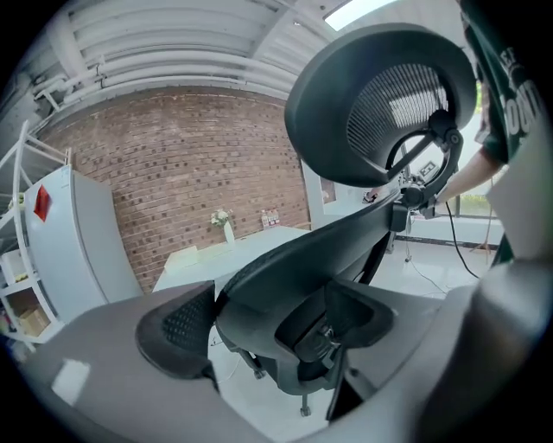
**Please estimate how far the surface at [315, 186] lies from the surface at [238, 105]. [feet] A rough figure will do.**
Approx. 5 ft.

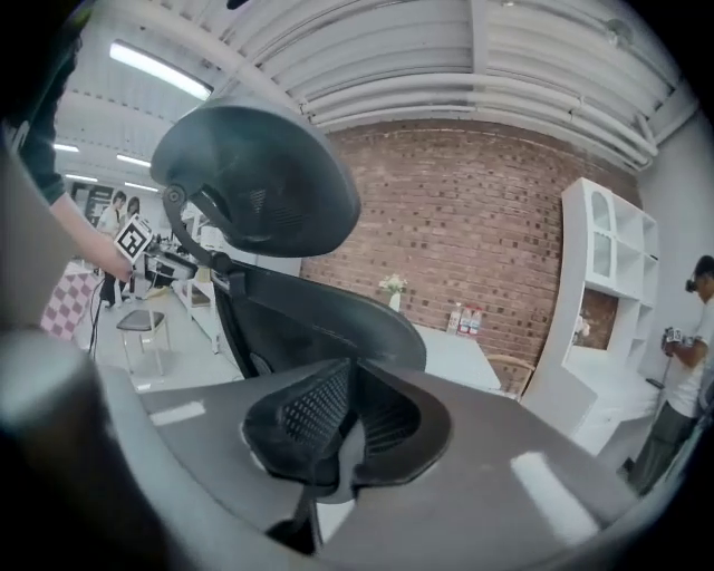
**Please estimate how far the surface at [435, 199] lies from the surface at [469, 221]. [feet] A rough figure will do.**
Approx. 1 ft.

